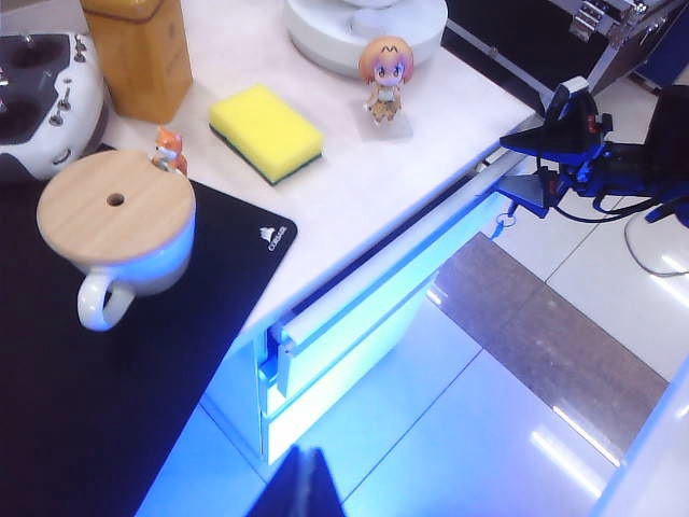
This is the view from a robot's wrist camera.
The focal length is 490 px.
**How wide must the gripper open to fit around the cleaning sponge? Measure in inches.**
2.9

**Depth check: which is nearer the camera, the yellow tin canister or the black mouse mat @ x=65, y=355?**
black mouse mat

**how far is the black mouse mat from the yellow tin canister @ x=140, y=49 in real life
Measure in inches.**
10.7

**How far is the small figurine from where the picture was taken? Measure in inches.**
19.5

